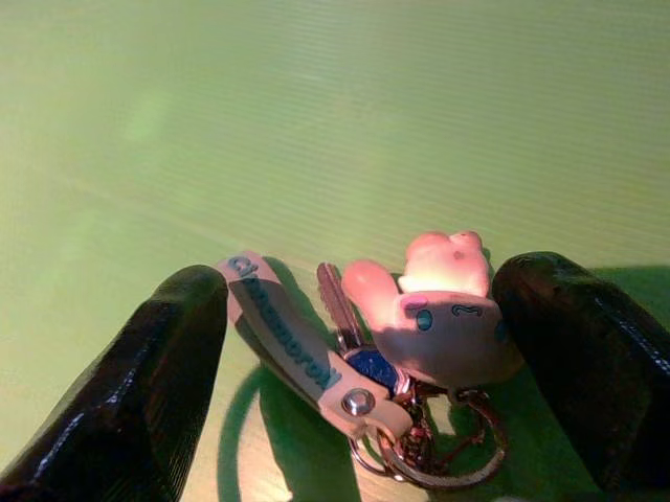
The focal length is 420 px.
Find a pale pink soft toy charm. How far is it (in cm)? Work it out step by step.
Location: (438, 329)
Endpoints: (407, 251), (455, 390)
Span in the image = sqrt((455 - 407)^2 + (390 - 251)^2) = 147 px
Actual span: about 3.6 cm
Distance from the camera = focal length * actual span / span in the image = 420 * 3.6 / 147 = 10.3 cm
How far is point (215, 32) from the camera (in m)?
0.18
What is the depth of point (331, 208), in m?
0.14
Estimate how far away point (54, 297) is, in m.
0.14
